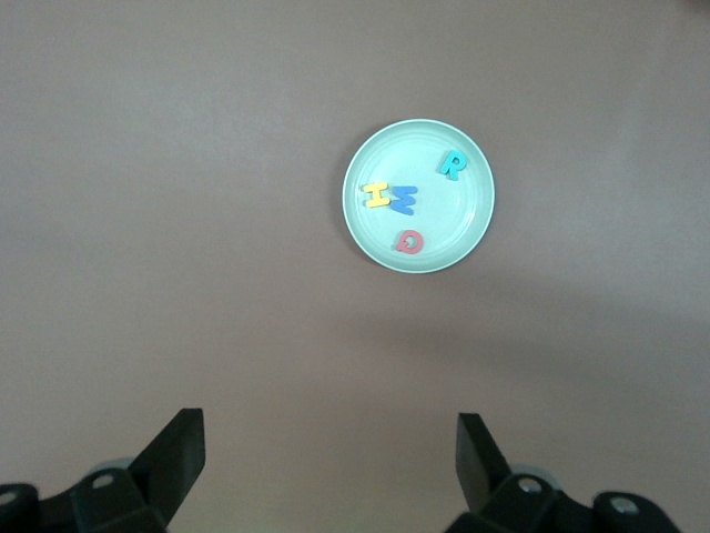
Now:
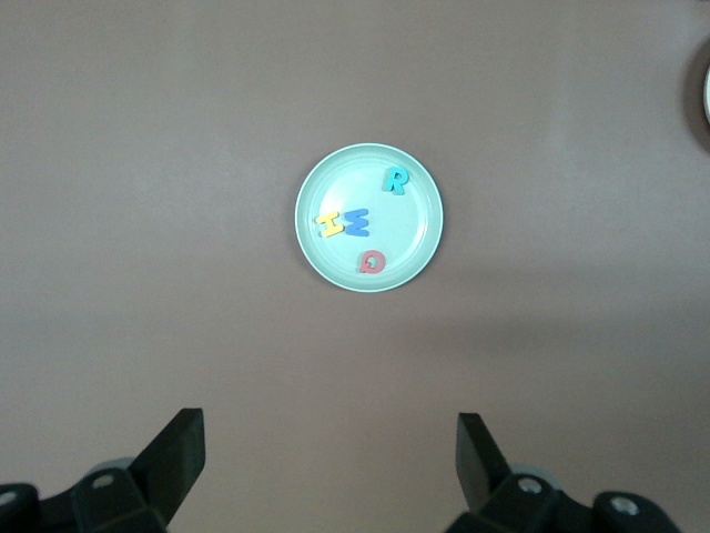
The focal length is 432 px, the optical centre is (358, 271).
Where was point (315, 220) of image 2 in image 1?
[362, 188]
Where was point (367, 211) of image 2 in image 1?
[417, 190]
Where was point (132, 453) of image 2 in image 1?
[125, 386]
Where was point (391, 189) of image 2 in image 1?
[445, 172]
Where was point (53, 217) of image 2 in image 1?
[85, 126]
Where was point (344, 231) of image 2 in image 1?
[389, 205]
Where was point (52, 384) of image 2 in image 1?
[53, 301]
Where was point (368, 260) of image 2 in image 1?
[407, 239]
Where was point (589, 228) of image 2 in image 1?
[627, 252]
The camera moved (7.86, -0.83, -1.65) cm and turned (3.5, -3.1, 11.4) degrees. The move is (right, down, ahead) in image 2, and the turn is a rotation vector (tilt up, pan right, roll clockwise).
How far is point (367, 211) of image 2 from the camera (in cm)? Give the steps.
Same point in image 1: (417, 190)
Lens distortion: small
Corrected for the turn = (417, 190) rotated by (-3.5, 3.1, -11.4) degrees = (426, 204)
Disparity in x = 426 - 367 = 59 px
Pixels from centre = 426 - 358 = 68 px
Depth = (focal length · move right - pixels from centre · move ahead) / disparity = (432 · 7.86 - 68 · (-1.65)) / 59 = (3395.52 - (-112.2)) / 59 = 3507.72 / 59 = 59.5 cm
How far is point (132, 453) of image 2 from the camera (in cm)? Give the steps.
Same point in image 1: (125, 386)
Lens distortion: small
Corrected for the turn = (125, 386) rotated by (-3.5, 3.1, -11.4) degrees = (179, 453)
Disparity in x = 179 - 132 = 47 px
Pixels from centre = 179 - 358 = -179 px
Depth = (focal length · move right - pixels from centre · move ahead) / disparity = (432 · 7.86 - (-179) · (-1.65)) / 47 = (3395.52 - 295.35) / 47 = 3100.17 / 47 = 66.0 cm
